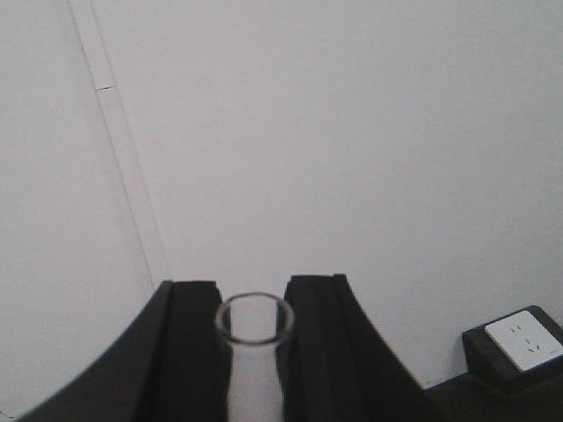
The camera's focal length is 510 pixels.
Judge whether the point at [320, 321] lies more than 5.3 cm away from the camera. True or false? True
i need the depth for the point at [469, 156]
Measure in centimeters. 84.3 cm
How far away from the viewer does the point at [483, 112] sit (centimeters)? 84.1 cm
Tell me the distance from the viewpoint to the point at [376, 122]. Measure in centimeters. 78.5 cm
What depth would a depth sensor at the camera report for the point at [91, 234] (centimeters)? 67.3 cm
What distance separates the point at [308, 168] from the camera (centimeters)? 75.9 cm
